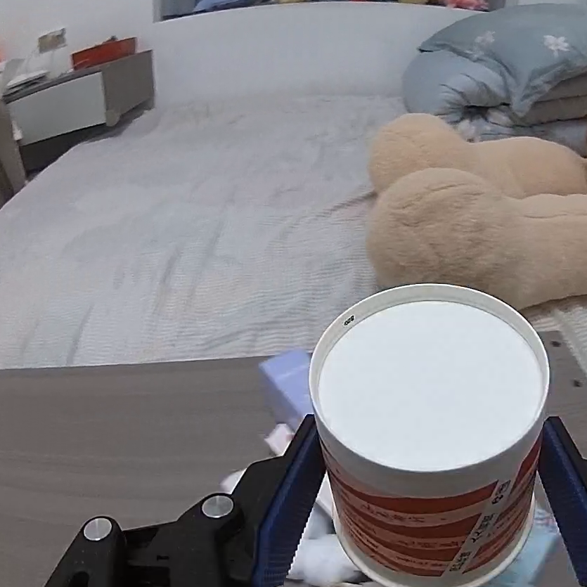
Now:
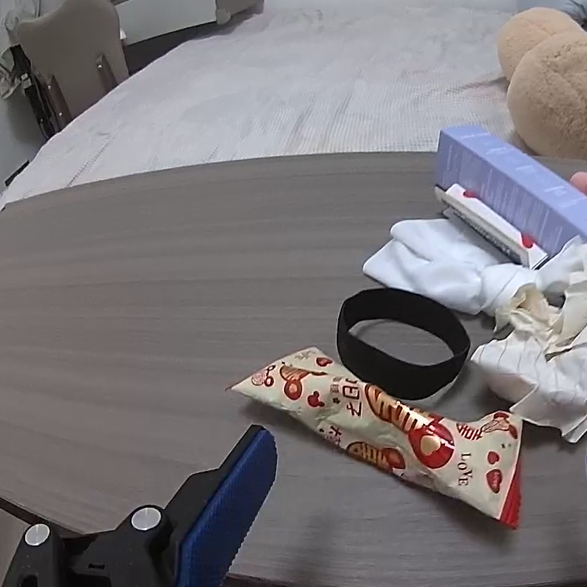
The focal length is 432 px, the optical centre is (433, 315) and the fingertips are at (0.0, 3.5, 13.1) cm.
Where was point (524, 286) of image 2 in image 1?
[329, 583]
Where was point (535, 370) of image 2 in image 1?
out of view
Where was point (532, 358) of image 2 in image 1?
out of view
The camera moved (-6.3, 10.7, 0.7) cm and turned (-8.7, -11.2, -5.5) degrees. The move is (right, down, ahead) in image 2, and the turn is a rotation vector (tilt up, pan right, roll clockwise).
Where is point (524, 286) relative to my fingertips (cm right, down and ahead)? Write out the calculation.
In image 1: (329, 583)
Lens distortion: too large to triangulate
Estimated depth ≈ 18.6 cm
Right of the camera = (x - centre x) × depth / focal length = (524 - 433) × 18.6 / 432 = 3.9 cm
Down from the camera = (y - centre y) × depth / focal length = (286 - 315) × 18.6 / 432 = -1.2 cm
From the fingertips = (right, down, depth) - fingertips = (3.9, -1.2, 18.6) - (0.0, 3.5, 13.1) = (3.9, -4.7, 5.5) cm
Between the fingers? no
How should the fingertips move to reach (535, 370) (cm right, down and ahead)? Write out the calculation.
In image 1: out of view, so can't triangulate
Estimated depth ≈ 16.0 cm
Right of the camera = (x - centre x) × depth / focal length = (535 - 433) × 16.0 / 432 = 3.8 cm
Down from the camera = (y - centre y) × depth / focal length = (370 - 315) × 16.0 / 432 = 2.0 cm
From the fingertips = (right, down, depth) - fingertips = (3.8, 2.0, 16.0) - (0.0, 3.5, 13.1) = (3.8, -1.5, 2.9) cm
Between the fingers? no
